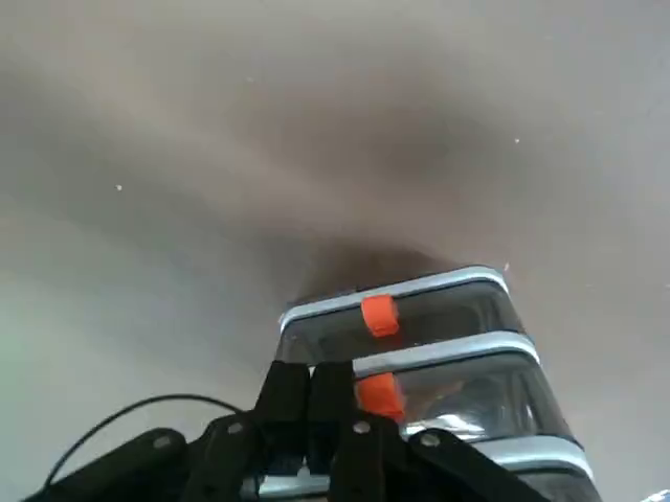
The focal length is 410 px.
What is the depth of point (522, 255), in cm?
20.9
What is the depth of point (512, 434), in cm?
14.2
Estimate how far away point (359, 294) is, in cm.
22.5
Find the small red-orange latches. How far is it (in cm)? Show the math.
Location: (378, 315)
Endpoints: (375, 296), (384, 336)
Size in pixels = sqrt((384 - 375)^2 + (336 - 296)^2) = 41 px
Real size ≈ 2.0 cm
Depth = focal length * real size / size in pixels = 410 * 2.0 / 41 = 20.0 cm
